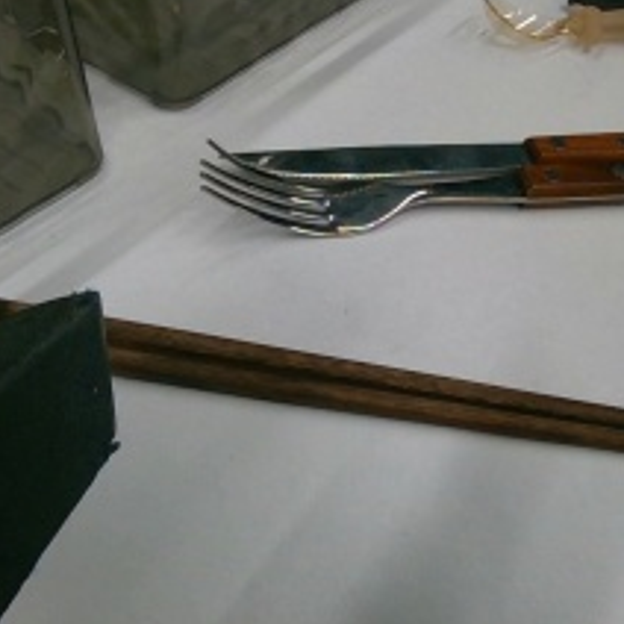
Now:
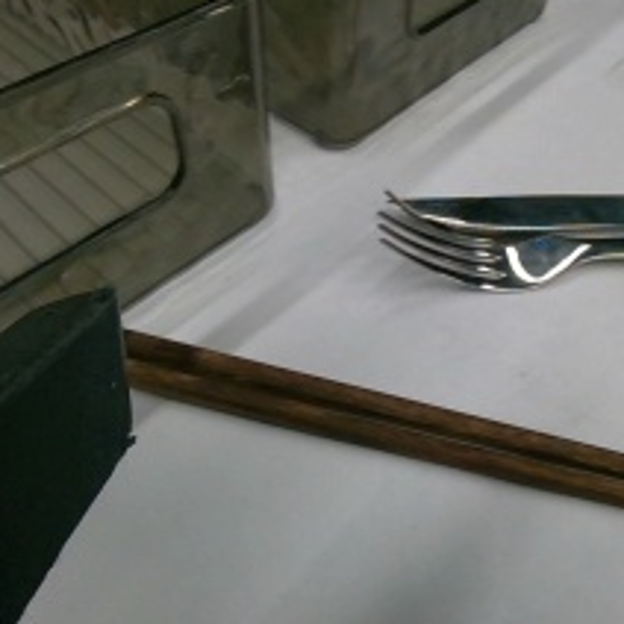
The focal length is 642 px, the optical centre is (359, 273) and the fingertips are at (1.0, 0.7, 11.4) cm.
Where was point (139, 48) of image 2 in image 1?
out of view
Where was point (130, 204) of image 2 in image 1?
out of view
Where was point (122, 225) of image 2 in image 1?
out of view
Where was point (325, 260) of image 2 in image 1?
[156, 214]
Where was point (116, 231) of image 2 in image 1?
out of view
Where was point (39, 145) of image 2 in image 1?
out of view
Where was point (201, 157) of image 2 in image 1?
[13, 108]
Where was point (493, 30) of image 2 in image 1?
out of view
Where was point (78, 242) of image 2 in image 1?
out of view
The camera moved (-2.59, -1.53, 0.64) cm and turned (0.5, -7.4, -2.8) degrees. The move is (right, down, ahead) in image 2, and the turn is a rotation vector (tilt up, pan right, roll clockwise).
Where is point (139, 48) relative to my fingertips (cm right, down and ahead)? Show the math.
Same point in image 1: out of view, so can't triangulate
Estimated depth ~ 13.9 cm
Right of the camera = (x - centre x) * depth / focal length = (139 - 359) * 13.9 / 642 = -4.8 cm
Down from the camera = (y - centre y) * depth / focal length = (48 - 273) * 13.9 / 642 = -4.9 cm
Offset = (right, down, depth) - fingertips = (-4.8, -4.9, 13.9) - (1.0, 0.7, 11.4) = (-5.8, -5.6, 2.5) cm
Would the fingertips close on that exact spot? no
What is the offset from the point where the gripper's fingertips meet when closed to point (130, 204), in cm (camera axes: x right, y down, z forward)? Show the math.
Same point in image 1: out of view, so can't triangulate
Estimated depth ~ 16.5 cm
Right of the camera = (x - centre x) * depth / focal length = (130 - 359) * 16.5 / 642 = -5.9 cm
Down from the camera = (y - centre y) * depth / focal length = (204 - 273) * 16.5 / 642 = -1.8 cm
Offset = (right, down, depth) - fingertips = (-5.9, -1.8, 16.5) - (1.0, 0.7, 11.4) = (-6.9, -2.5, 5.1) cm
Would the fingertips close on that exact spot? no
